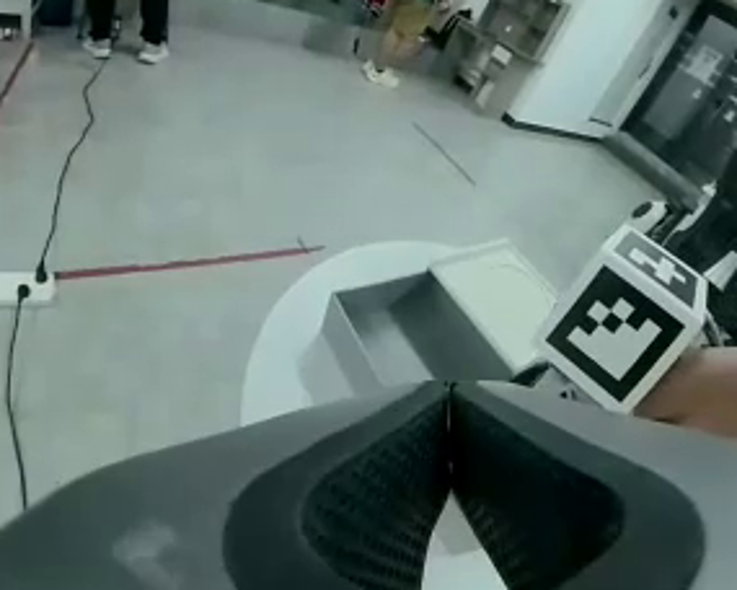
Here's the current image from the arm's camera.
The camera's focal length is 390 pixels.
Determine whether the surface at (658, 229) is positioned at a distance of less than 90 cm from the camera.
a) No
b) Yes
a)
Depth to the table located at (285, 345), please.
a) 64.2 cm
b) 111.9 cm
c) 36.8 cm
c)
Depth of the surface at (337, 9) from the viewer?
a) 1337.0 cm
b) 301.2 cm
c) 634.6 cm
b)
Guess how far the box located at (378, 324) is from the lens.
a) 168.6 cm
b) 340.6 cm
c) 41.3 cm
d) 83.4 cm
c)
